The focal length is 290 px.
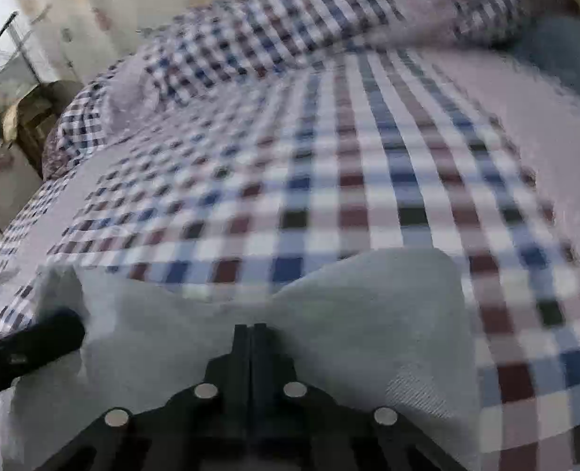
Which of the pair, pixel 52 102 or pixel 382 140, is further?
pixel 52 102

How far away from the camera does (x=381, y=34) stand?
49.8 cm

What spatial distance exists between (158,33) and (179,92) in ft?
0.786

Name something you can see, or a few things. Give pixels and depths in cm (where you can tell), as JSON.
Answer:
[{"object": "pale grey-green garment", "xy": [375, 337]}, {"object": "checked bedspread", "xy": [352, 177], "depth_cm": 24.6}]

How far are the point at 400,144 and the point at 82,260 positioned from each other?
384 millimetres

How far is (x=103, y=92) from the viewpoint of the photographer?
0.693 meters

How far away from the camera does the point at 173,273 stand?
0.223m

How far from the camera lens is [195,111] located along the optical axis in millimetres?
552

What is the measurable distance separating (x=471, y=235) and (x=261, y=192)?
18.2 cm

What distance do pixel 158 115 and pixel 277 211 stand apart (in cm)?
60.0

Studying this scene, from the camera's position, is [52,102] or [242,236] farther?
[52,102]

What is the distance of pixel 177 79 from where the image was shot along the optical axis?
61.4 centimetres

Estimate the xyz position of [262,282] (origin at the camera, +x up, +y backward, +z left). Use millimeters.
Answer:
(-31, -192, 18)

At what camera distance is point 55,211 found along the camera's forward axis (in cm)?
49.3

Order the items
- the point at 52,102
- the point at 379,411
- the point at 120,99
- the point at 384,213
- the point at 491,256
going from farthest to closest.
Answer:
the point at 52,102 → the point at 120,99 → the point at 384,213 → the point at 491,256 → the point at 379,411

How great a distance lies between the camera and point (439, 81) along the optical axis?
0.355 m

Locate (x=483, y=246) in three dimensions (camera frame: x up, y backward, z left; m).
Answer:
(-0.005, -0.167, -0.133)

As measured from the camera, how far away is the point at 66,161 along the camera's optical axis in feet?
2.368
